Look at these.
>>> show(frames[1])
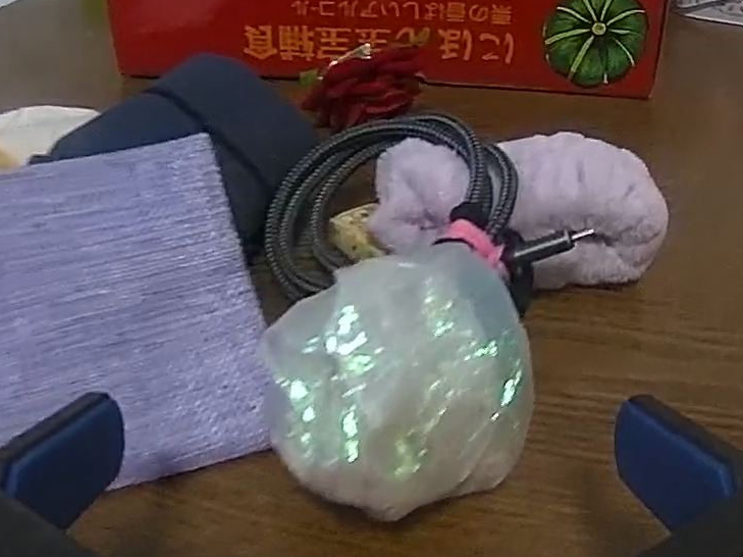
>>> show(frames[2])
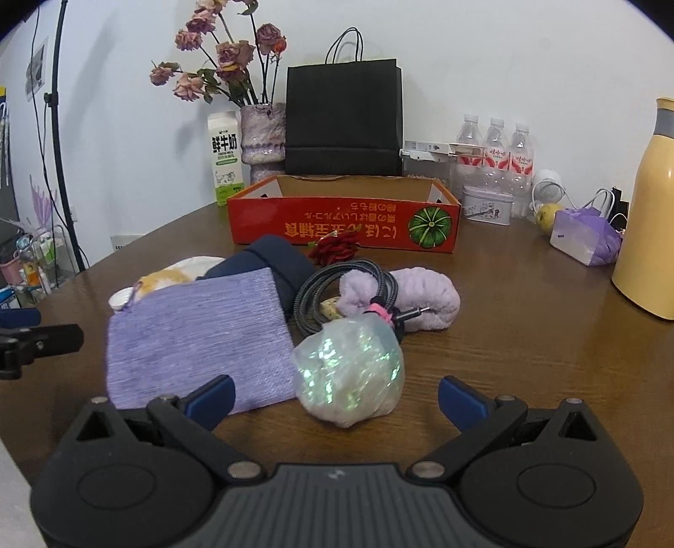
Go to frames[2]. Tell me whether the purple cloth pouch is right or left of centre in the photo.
left
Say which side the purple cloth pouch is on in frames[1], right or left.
left
